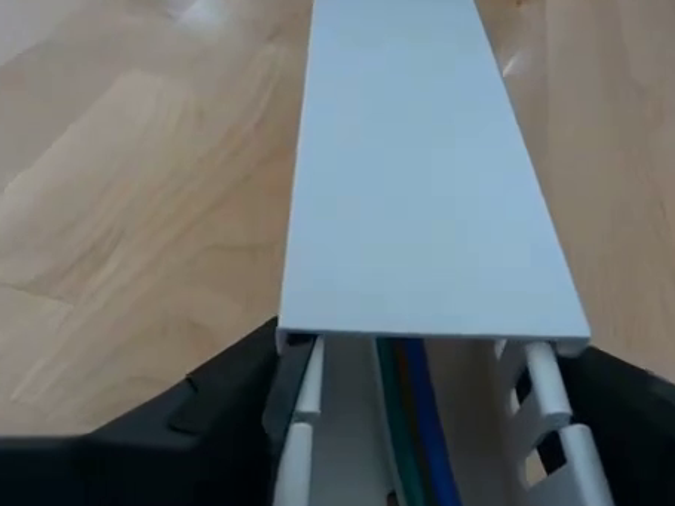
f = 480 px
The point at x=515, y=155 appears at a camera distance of 111mm.
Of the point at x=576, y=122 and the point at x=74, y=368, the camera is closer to the point at x=74, y=368.
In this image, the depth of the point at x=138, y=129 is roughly 178mm.
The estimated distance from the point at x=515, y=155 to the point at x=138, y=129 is 134mm.
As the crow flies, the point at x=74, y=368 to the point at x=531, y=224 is 111mm.
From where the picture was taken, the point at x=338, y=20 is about 149mm away.
